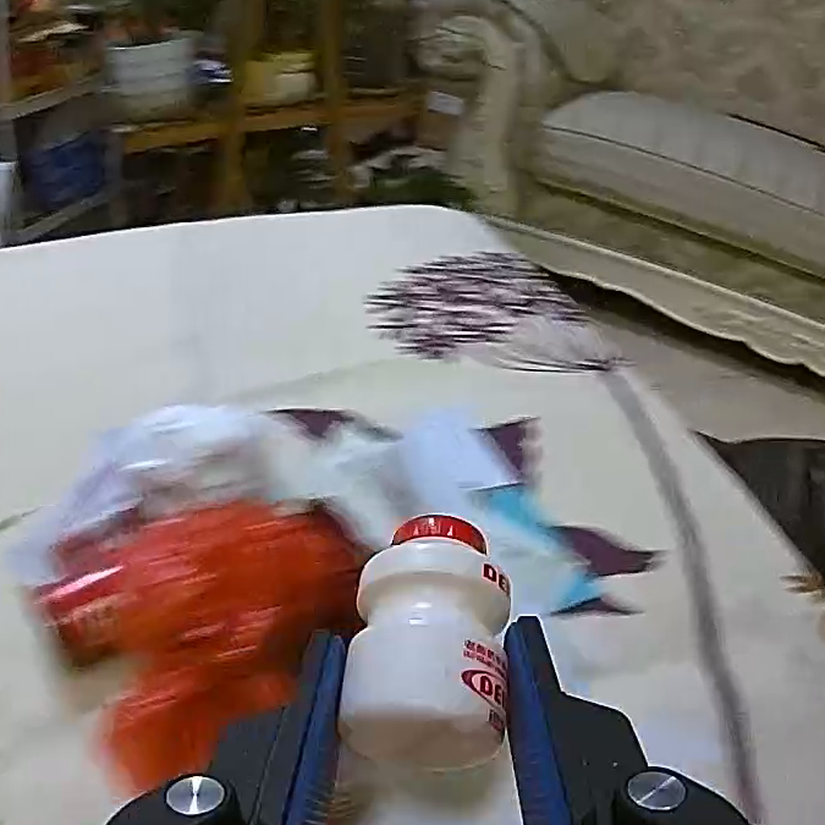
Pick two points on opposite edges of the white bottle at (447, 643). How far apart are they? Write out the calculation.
True size ≈ 2.2 cm
Opposite edges: (359, 635), (501, 649)
Apparent size = √((501 - 359)² + (649 - 635)²) = 143 px
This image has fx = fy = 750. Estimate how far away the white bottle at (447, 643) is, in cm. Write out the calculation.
Distance from the camera = focal length · true size / apparent size = 750 · 2.2 / 143 = 11.5 cm
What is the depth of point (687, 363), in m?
1.57
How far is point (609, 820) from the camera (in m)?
0.07
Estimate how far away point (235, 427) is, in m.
0.22
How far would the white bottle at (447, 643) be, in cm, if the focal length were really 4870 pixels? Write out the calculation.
Distance from the camera = focal length · true size / apparent size = 4870 · 2.2 / 143 = 74.9 cm
